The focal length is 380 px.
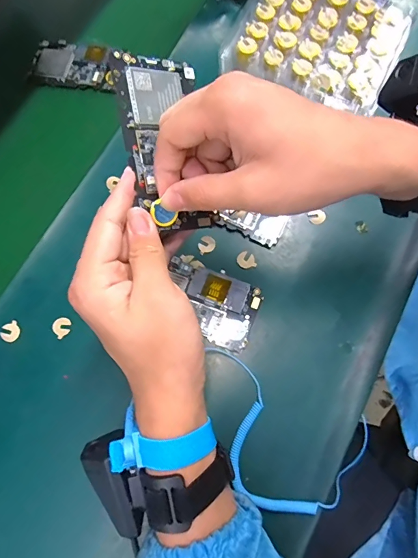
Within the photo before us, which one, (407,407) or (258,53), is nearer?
(258,53)

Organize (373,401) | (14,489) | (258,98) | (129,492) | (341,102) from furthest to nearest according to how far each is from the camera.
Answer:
(373,401) > (341,102) > (14,489) > (129,492) > (258,98)

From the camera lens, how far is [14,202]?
47.9cm

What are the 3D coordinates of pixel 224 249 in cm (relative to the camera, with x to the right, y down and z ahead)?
(1.6, -3.1, 40.0)

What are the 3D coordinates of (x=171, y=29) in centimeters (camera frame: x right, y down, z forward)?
(-4.8, -32.0, 49.0)

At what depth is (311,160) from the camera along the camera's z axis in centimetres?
21.0

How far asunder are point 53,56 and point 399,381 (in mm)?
619

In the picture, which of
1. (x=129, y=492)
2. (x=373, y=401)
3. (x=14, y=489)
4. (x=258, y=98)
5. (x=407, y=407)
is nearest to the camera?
(x=258, y=98)

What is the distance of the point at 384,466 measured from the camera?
0.486m

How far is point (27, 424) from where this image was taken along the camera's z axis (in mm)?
361

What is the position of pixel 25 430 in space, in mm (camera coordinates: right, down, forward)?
(-172, 142, 359)

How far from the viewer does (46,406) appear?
1.204ft

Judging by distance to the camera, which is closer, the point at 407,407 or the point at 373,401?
the point at 407,407

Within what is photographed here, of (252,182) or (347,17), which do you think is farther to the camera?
(347,17)

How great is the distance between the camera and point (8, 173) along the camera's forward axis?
47.4 centimetres

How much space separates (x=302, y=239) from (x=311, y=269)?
0.106 ft

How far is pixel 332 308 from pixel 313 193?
0.634ft

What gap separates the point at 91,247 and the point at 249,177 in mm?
105

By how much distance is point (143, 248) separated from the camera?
0.251m

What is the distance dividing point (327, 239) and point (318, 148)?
8.02 inches

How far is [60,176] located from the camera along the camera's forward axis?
50.1 cm

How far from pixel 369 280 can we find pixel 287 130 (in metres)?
0.236

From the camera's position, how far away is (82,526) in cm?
34.1
